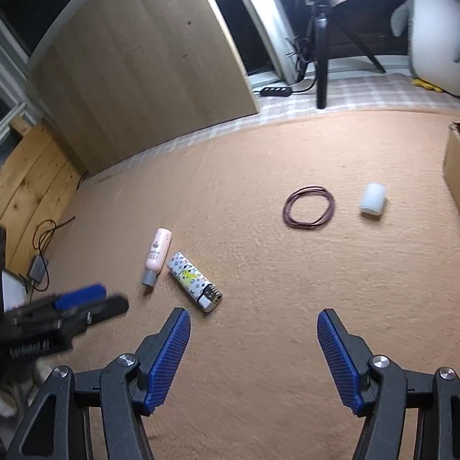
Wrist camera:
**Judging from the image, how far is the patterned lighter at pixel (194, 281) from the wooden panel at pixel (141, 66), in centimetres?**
41.7 cm

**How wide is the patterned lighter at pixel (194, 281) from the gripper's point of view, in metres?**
0.025 m

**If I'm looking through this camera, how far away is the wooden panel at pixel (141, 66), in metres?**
0.328 m

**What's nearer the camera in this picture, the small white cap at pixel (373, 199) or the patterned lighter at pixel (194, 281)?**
The small white cap

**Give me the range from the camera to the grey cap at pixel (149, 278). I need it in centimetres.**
25.9 cm

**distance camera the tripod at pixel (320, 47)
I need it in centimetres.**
26.0 cm

